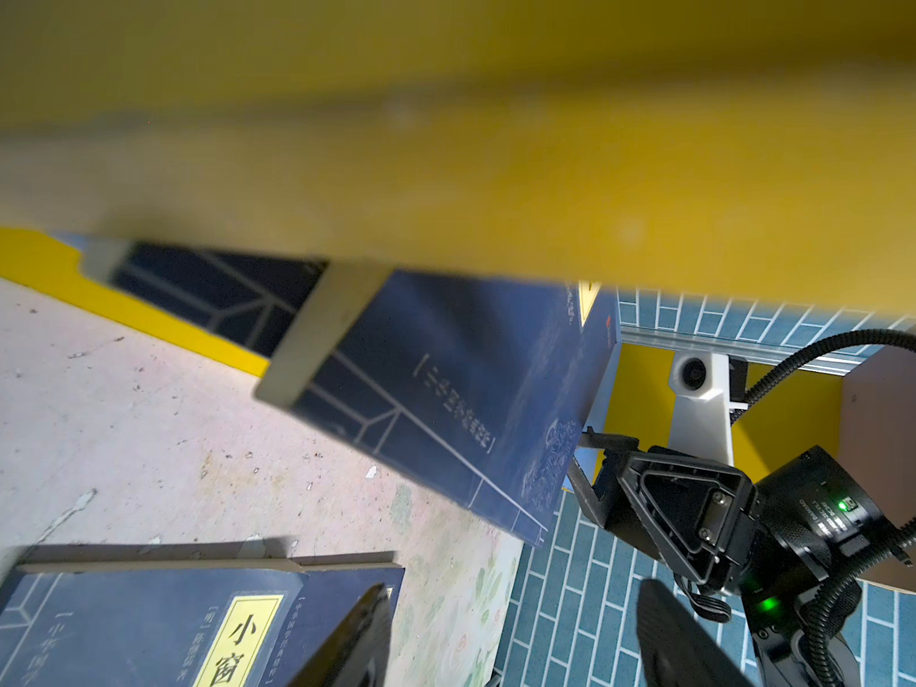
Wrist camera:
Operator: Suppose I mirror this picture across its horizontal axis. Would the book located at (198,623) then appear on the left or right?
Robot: Left.
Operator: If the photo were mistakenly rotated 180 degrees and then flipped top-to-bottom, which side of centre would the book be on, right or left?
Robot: Right.
